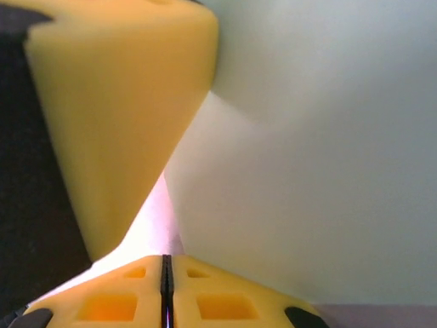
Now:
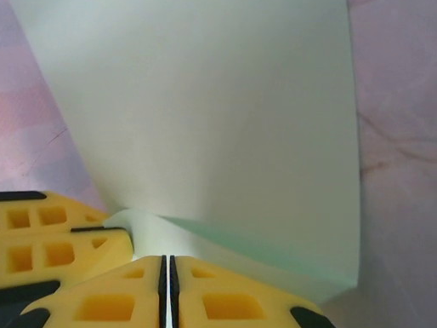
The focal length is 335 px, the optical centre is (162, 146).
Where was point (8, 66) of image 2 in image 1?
out of view
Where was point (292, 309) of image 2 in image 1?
on the gripper
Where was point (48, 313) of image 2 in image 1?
on the gripper
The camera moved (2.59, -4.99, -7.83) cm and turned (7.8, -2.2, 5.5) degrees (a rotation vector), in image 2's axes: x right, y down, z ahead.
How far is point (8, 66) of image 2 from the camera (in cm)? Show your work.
Match in image 1: out of view, so can't triangulate
Depth: about 17.3 cm
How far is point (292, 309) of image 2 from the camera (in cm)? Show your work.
Match in image 1: it moves with the camera, so can't triangulate
Depth: about 6.1 cm
